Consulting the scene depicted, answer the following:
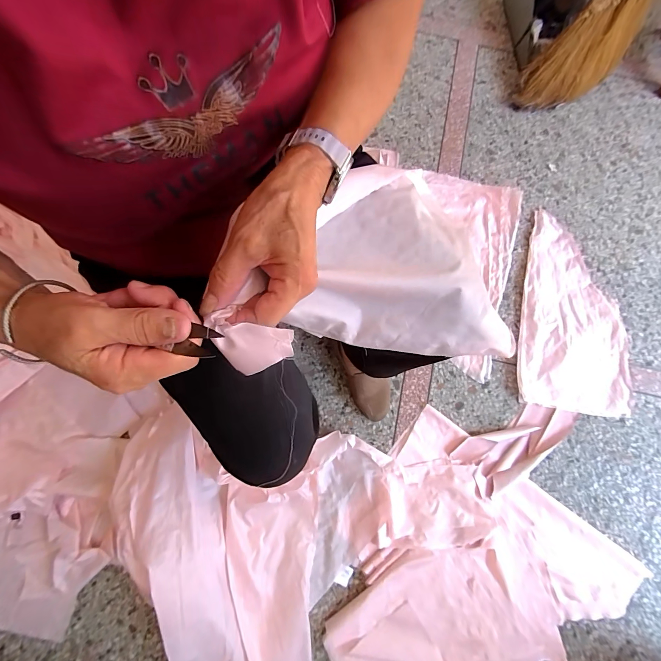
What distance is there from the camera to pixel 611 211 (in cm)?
90.8

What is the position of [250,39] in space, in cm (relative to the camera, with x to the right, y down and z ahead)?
(-5.2, -18.9, 20.9)

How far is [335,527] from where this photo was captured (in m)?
0.721

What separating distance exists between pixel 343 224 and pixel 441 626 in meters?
0.830

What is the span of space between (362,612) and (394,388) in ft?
1.557

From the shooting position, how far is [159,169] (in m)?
0.235

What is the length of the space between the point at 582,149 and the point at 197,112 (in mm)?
1156

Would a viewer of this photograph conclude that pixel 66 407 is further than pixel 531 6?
No

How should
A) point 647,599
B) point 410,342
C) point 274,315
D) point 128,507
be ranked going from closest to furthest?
point 274,315 → point 410,342 → point 128,507 → point 647,599

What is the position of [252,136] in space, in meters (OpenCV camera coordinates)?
(-0.062, -0.154, 0.255)

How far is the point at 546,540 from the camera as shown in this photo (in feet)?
2.343

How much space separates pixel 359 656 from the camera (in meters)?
0.661

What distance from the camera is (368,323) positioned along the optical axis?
15.05 inches

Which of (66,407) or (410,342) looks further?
(66,407)

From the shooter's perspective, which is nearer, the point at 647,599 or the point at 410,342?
the point at 410,342

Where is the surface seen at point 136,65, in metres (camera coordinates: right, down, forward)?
(-0.120, -0.165, 0.200)

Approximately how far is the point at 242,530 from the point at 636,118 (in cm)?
155.2

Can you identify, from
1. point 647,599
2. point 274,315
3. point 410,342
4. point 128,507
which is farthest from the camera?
point 647,599

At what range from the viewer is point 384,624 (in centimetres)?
67.3

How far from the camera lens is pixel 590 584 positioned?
0.695m

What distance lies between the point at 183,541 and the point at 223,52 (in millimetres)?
739

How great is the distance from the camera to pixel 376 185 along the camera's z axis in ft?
1.260

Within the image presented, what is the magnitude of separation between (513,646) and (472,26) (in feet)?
5.390
